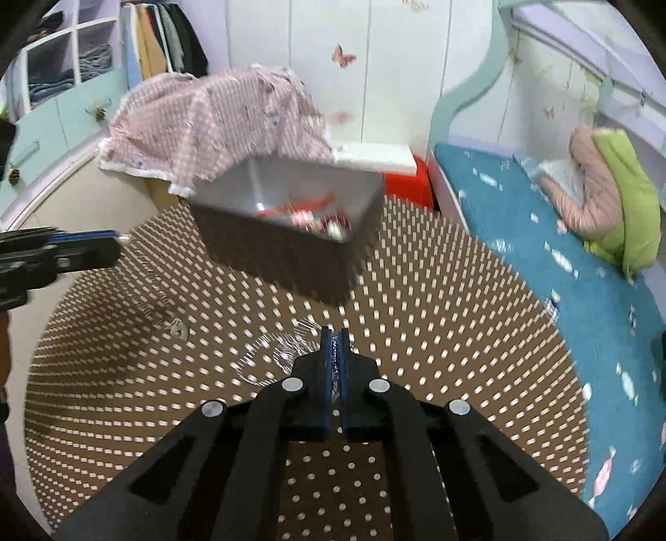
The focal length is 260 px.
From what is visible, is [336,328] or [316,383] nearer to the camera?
[316,383]

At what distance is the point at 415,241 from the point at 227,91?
0.781 metres

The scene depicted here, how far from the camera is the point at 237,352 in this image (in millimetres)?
166

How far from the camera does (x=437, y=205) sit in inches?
46.66

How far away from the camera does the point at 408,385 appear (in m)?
0.149

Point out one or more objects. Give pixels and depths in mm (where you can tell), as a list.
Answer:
- box (287, 246): 163 mm
- silver chain necklace (275, 354)

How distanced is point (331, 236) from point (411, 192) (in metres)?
1.113

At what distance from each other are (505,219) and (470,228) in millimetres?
171

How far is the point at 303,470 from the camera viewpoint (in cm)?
11.3

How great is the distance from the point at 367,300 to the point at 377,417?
13.1cm

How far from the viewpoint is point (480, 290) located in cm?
19.9

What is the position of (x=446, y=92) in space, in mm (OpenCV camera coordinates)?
(597, -937, 1004)

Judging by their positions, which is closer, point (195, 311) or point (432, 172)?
point (195, 311)

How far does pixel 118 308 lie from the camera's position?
185mm

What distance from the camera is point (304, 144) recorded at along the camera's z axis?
1052 mm

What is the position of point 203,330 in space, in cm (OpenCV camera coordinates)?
(-10.0, 4.6, 17.8)

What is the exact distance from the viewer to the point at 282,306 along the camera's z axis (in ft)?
0.633

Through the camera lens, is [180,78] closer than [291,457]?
No
